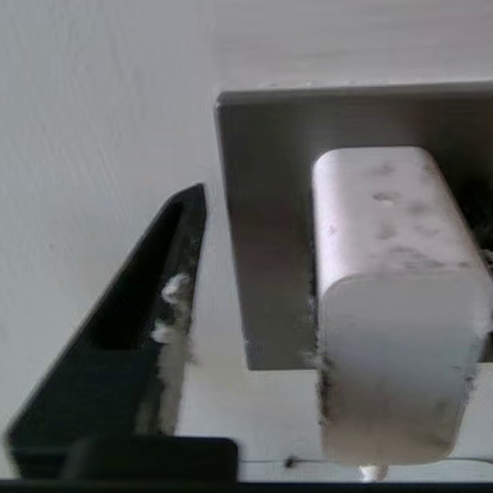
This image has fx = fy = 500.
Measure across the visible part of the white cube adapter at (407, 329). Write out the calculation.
Physical span ≈ 6.6 cm
Opposite edges: (401, 147), (413, 463)
Span in the image = √((413 − 401)² + (463 − 147)²) = 316 px
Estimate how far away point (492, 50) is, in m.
0.112
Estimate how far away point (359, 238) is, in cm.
8.5
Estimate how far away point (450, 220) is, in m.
0.088
